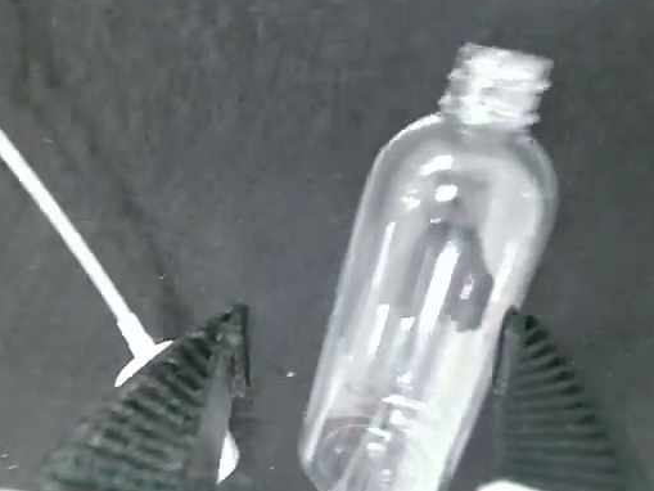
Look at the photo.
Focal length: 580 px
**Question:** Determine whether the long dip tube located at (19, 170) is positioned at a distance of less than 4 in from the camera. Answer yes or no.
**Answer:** no

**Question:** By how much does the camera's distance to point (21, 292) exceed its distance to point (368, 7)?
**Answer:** 0.9 in

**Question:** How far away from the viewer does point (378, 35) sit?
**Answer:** 5.5 in

